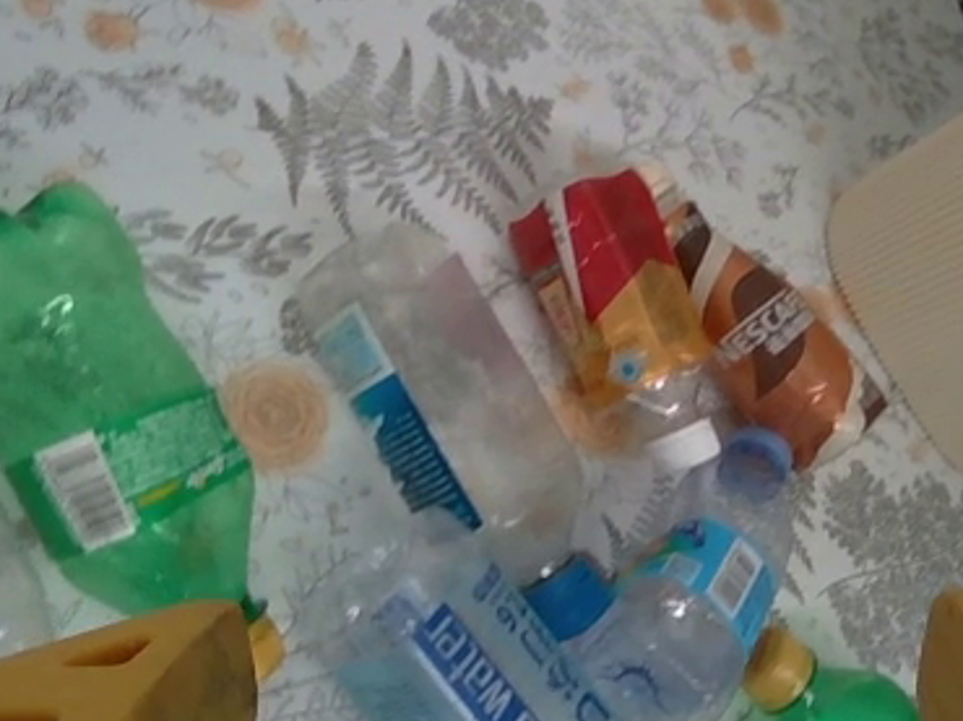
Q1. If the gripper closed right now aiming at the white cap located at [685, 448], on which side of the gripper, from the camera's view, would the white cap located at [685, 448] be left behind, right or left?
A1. right

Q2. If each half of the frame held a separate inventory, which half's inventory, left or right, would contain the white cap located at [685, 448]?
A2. right

